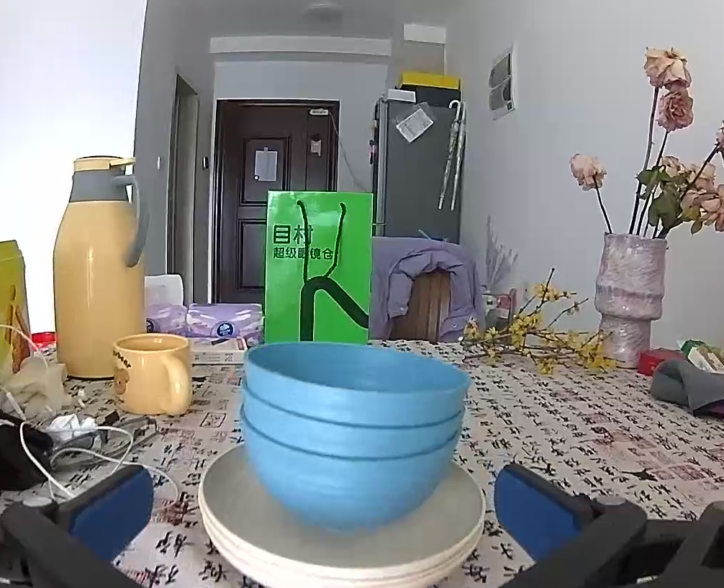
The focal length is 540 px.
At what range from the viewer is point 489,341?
917 millimetres

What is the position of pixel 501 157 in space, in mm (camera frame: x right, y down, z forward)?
(735, -720, 2712)

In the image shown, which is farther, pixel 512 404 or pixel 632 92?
pixel 632 92

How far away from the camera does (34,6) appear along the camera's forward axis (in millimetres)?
2611

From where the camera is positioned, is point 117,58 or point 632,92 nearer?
point 632,92

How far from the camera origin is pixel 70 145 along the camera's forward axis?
2.767 metres

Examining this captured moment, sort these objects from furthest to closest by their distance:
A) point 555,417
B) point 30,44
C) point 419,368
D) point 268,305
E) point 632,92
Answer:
point 30,44 > point 632,92 > point 268,305 > point 555,417 > point 419,368

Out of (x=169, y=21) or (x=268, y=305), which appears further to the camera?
(x=169, y=21)

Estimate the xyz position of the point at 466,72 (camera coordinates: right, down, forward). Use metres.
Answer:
(0.706, -1.475, 3.321)

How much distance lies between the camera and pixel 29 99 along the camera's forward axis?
2693 mm

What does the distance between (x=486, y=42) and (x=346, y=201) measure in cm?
254.4

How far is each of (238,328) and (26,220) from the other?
267.0 centimetres

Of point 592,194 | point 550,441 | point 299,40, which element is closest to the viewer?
point 550,441

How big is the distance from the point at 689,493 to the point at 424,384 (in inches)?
11.92

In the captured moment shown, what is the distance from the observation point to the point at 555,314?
206.3 centimetres

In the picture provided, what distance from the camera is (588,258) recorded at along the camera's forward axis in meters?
1.801

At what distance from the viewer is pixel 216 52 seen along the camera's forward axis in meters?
4.628

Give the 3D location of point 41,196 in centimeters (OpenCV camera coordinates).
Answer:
(-190.4, -62.6, 278.5)

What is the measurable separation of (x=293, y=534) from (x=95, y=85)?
315.2 cm

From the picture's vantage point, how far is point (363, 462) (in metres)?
0.286

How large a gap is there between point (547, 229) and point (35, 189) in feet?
9.243

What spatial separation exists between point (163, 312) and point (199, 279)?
4099 millimetres

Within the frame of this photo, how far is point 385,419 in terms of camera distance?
0.284 metres
